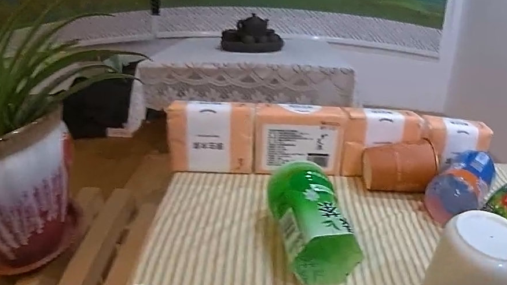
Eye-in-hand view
is a 9.6cm opening between the fingers too small for the brown cup at (399, 168)?
No.
Against the white cup at (482, 254) as a reference, what is the depth of the brown cup at (399, 168) relative to the camera? Answer farther or closer.
Farther.
depth check: moving the potted plant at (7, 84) to the brown cup at (399, 168), does it go closer to the camera or farther from it?
Farther.
From the camera's view, compared with the potted plant, is the white cup at (482, 254) right or left?
Right.
which way would the brown cup at (399, 168) have to go, left or right, to be in the middle of the frame horizontally?
Left.
